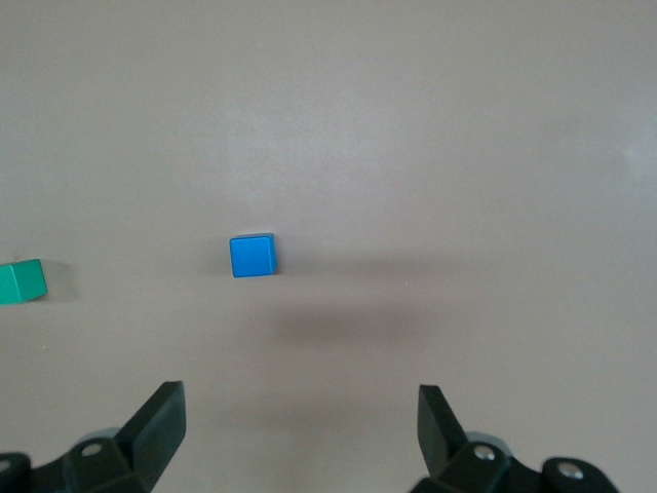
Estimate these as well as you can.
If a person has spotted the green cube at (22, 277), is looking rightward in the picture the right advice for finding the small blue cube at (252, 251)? yes
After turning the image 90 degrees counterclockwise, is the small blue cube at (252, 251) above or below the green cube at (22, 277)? above
